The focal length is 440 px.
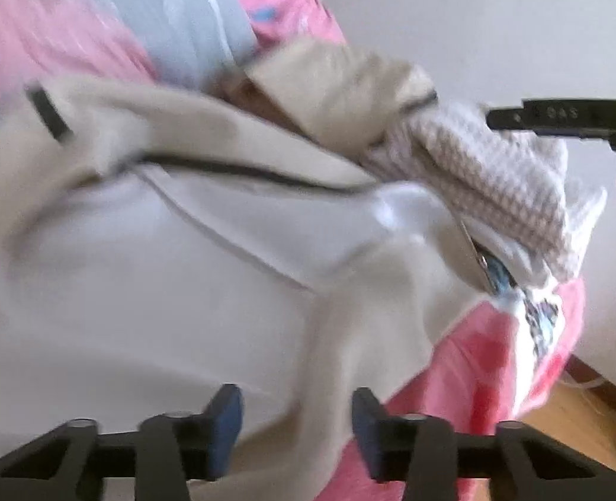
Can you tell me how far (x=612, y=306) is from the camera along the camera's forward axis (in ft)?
3.933

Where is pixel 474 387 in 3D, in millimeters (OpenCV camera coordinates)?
(126, 100, 304)

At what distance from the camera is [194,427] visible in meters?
0.099

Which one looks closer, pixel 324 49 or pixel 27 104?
pixel 27 104

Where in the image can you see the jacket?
(153, 282)

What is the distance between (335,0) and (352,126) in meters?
1.330

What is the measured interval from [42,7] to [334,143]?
1.303ft

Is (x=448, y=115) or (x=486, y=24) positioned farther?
(x=486, y=24)

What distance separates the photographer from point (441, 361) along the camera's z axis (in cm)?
30.4

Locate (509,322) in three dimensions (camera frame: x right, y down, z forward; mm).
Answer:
(180, 60, 363)

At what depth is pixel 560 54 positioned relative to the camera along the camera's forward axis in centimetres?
112.2

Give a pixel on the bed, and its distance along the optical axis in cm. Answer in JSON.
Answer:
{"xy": [485, 365], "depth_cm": 32.3}

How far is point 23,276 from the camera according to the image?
241 mm

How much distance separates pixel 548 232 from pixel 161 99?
37.9cm

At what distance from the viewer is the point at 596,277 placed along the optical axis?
1.221 metres

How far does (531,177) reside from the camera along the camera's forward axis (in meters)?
0.430

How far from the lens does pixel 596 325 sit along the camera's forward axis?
4.083 ft

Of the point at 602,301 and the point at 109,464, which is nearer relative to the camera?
the point at 109,464

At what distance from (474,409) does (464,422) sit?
17mm
